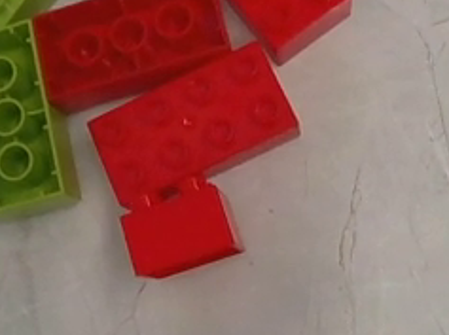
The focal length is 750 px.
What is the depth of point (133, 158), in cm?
24.4
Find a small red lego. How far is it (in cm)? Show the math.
Pixel: (180, 226)
Edges: (128, 245), (226, 212)
Size in the image = √((226 − 128)² + (245 − 212)²) = 103 px
Actual size ≈ 3.2 cm
Distance from the camera = focal length × actual size ÷ size in the image = 750 × 3.2 ÷ 103 = 23.3 cm
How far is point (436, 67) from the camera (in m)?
0.250
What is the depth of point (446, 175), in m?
0.241
